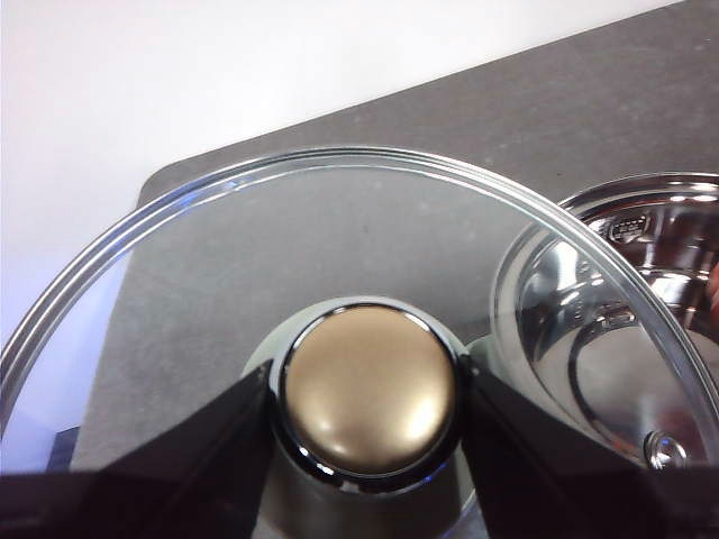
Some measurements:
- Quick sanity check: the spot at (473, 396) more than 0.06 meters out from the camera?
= Yes
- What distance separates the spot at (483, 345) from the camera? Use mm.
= 349
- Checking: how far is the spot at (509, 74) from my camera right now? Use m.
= 0.771
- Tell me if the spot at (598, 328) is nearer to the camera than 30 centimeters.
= No
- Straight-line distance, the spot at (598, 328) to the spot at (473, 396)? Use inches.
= 12.2
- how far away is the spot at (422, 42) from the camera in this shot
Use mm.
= 745
